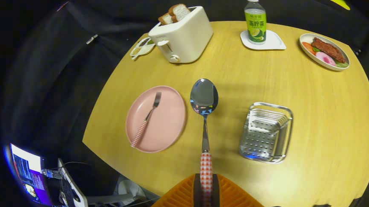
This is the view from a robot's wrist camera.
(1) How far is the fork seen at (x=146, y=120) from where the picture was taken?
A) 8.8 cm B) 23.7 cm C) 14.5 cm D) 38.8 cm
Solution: D)
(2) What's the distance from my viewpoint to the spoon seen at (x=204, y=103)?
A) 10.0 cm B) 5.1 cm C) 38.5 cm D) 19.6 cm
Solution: D)
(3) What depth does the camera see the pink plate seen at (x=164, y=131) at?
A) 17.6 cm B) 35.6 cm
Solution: B)
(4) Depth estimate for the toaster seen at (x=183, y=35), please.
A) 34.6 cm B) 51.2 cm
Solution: A)
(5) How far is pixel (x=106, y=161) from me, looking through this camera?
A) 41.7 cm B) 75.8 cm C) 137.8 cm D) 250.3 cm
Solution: A)
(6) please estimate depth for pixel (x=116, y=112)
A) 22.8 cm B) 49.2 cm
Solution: B)
